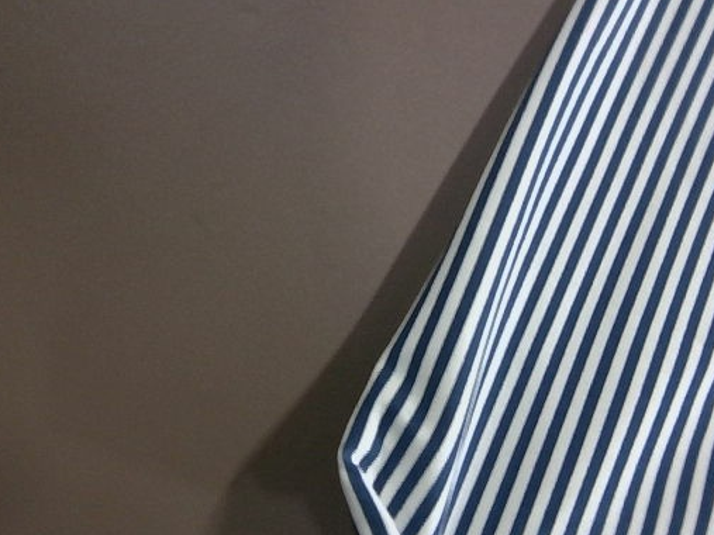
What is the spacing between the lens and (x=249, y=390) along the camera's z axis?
0.19 m

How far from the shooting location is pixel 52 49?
20.2 centimetres

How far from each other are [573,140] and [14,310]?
6.91 inches

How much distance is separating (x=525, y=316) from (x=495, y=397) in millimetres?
26

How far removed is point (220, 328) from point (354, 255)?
0.05m

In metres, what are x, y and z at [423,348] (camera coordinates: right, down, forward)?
(0.019, 0.024, 0.191)

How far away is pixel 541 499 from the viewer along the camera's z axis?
0.19m

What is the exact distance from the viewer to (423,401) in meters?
0.19

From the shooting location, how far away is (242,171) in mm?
199

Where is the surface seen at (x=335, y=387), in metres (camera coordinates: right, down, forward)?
(-0.006, 0.036, 0.193)

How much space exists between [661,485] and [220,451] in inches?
5.17

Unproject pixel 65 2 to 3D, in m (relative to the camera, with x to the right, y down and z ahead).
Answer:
(-0.090, -0.082, 0.204)

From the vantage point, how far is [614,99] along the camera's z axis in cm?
20.2

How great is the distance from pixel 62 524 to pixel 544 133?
0.602 ft

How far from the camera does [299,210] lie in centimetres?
19.8

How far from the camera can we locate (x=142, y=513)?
18.9 centimetres

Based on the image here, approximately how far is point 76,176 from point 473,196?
120 millimetres

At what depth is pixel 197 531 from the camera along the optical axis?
0.619 feet
